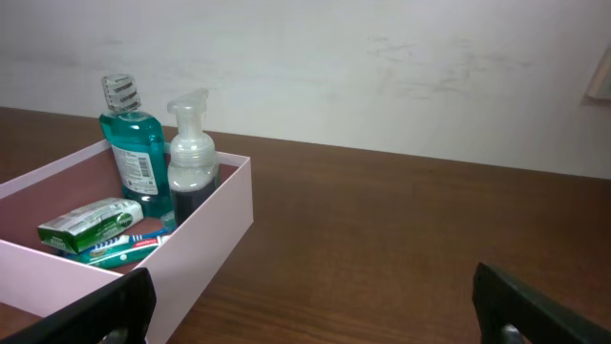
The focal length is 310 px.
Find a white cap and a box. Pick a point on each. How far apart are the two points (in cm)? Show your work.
White cap: at (192, 146), depth ≈ 29.6 cm
Box: at (45, 281), depth ≈ 23.0 cm
Offset in the image plane ≈ 13.7 cm
Depth offset = 29.6 − 23.0 = 6.6 cm
Total distance = √(offset in the image plane² + depth offset²) = √(13.7² + 6.6²) = 15.2 cm
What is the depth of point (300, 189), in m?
0.475
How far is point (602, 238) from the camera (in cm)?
39.6
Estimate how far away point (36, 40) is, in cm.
66.4
